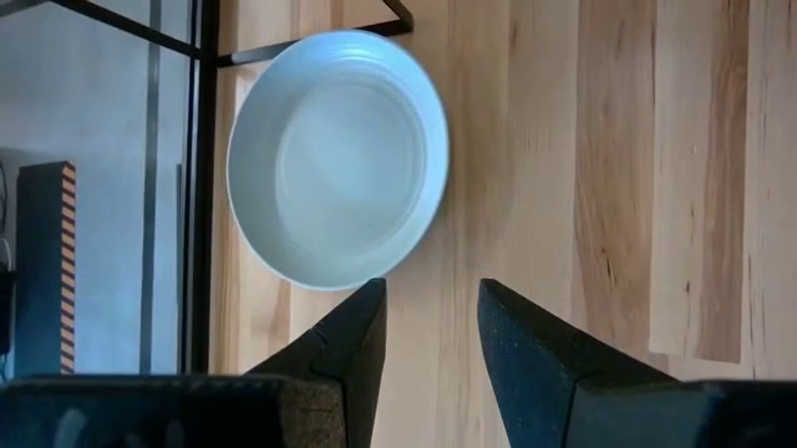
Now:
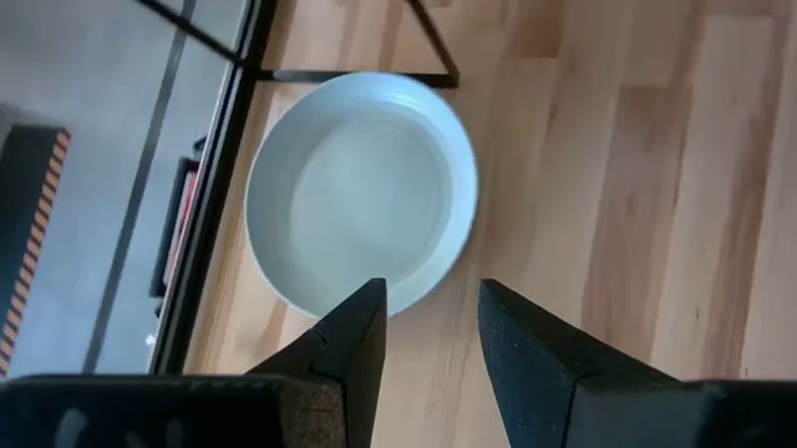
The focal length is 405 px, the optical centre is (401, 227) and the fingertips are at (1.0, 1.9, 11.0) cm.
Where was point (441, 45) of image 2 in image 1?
out of view
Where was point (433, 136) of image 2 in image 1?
[398, 87]
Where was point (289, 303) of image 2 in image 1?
[289, 279]
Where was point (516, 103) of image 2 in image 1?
[474, 35]
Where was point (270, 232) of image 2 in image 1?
[258, 215]
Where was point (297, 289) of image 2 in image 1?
[293, 265]
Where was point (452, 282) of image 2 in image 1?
[441, 227]
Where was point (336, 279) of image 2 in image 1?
[328, 249]
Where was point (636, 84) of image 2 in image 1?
out of view
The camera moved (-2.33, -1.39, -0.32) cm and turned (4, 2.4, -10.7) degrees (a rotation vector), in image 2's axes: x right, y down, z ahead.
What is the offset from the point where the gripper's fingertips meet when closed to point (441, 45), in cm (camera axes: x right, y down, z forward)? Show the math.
Match in image 1: out of view, so can't triangulate
Depth: about 26.5 cm
Right of the camera = (x - centre x) * depth / focal length = (441 - 401) * 26.5 / 405 = 2.6 cm
Down from the camera = (y - centre y) * depth / focal length = (45 - 227) * 26.5 / 405 = -11.9 cm
From the fingertips = (right, down, depth) - fingertips = (2.6, -11.9, 26.5) - (1.0, 1.9, 11.0) = (1.6, -13.8, 15.5) cm
Between the fingers? no
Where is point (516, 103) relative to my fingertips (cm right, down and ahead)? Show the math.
Match in image 1: (474, 35)
Lens distortion: small
Corrected for the turn = (474, 35) rotated by (-4, -2.4, 10.7) degrees = (485, 84)
Shift in x = 485 - 516 = -31 px
Pixels from centre = 485 - 401 = 84 px
Depth = (focal length * move right - pixels from centre * move ahead) / shift = (405 * (-2.33) - 84 * (-0.32)) / (-31) = (-943.65 - (-26.88)) / (-31) = -916.77 / (-31) = 29.6 cm
Right of the camera = (x - centre x) * depth / focal length = (516 - 401) * 29.6 / 405 = 8.4 cm
Down from the camera = (y - centre y) * depth / focal length = (103 - 227) * 29.6 / 405 = -9.1 cm
From the fingertips = (right, down, depth) - fingertips = (8.4, -9.1, 29.6) - (1.0, 1.9, 11.0) = (7.4, -11.0, 18.6) cm
Between the fingers? no
